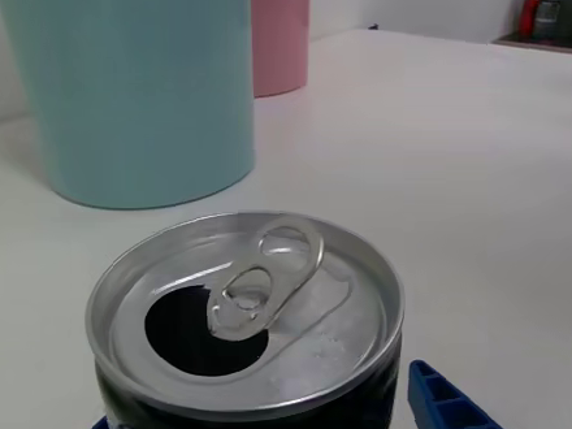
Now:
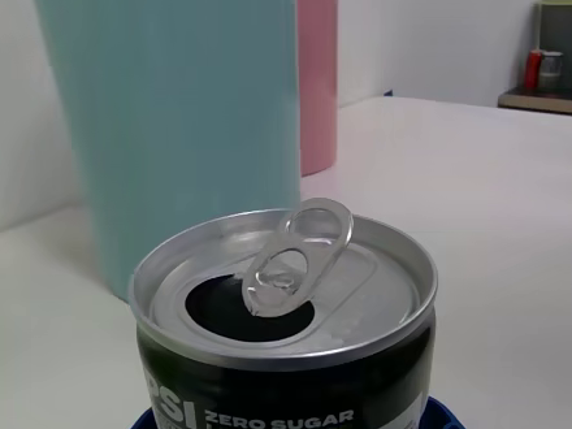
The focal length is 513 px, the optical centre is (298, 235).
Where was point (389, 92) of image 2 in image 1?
[373, 27]
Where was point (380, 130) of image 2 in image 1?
[357, 58]
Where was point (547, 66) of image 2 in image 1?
[544, 12]
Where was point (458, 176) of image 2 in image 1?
[429, 101]
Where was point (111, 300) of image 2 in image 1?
[53, 200]
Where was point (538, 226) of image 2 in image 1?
[500, 147]
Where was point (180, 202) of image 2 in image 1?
[115, 90]
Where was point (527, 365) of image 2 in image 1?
[462, 266]
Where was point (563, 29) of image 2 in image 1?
out of view
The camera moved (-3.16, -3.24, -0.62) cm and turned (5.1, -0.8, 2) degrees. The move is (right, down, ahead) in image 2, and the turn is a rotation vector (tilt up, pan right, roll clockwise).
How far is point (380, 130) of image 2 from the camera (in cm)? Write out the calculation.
In image 1: (357, 58)
Lens distortion: small
With the camera's turn undone = (357, 58) rotated by (-5.1, 0.8, -2) degrees = (357, 105)
Shift in y = 105 − 130 = -25 px
Pixels from centre = 105 − 235 = -130 px
Depth = (focal length × move down − pixels from centre × move ahead) ÷ shift = (513 × (-3.24) − (-130) × (-0.62)) ÷ (-25) = (-1662.12 − 80.6) ÷ (-25) = -1742.72 ÷ (-25) = 69.7 cm
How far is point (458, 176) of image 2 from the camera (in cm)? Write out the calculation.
In image 1: (429, 101)
Lens distortion: small
With the camera's turn undone = (429, 101) rotated by (-5.1, 0.8, -2) degrees = (430, 144)
Shift in y = 144 − 176 = -32 px
Pixels from centre = 144 − 235 = -91 px
Depth = (focal length × move down − pixels from centre × move ahead) ÷ shift = (513 × (-3.24) − (-91) × (-0.62)) ÷ (-32) = (-1662.12 − 56.42) ÷ (-32) = -1718.54 ÷ (-32) = 53.7 cm
